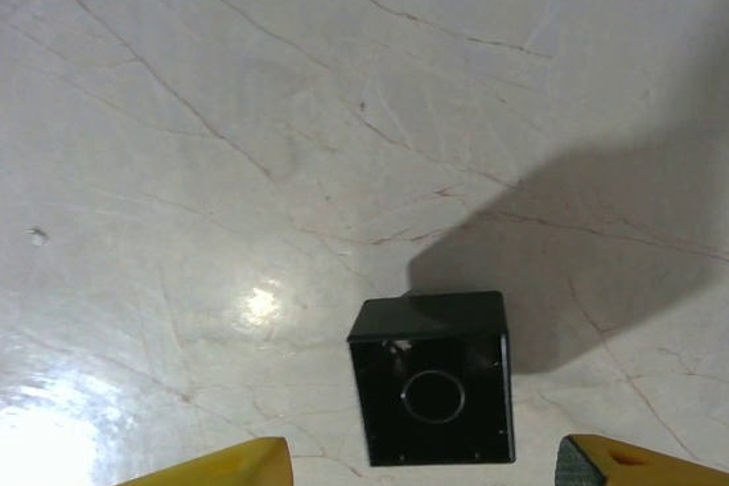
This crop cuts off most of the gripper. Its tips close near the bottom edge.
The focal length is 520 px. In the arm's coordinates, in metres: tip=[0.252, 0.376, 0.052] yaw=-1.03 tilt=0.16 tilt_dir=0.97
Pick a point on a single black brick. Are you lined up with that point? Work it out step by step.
Single black brick: pixel (435, 378)
Going straight down, the gripper lands at: (429, 414)
Offset right in the picture ≈ 0.002 m
Offset up in the picture ≈ 0.008 m
Picture right, in the arm's axes = (cos(yaw), sin(yaw)) = (cos(-1.03), sin(-1.03)) = (0.515, -0.857)
Picture up, in the arm's axes = (-sin(yaw), cos(yaw)) = (0.857, 0.515)
Move = offset right * picture right + offset up * picture up = 0.002 * (0.515, -0.857) + 0.008 * (0.857, 0.515) = (0.008, 0.002) m
Goal = tip + move = (0.252, 0.376) + (0.008, 0.002) = (0.260, 0.378) m
Distance to move = sqrt(0.008^2 + 0.002^2) = 0.008 m
Lined up (within 0.02 m)? 0.008 < 0.02, so yes
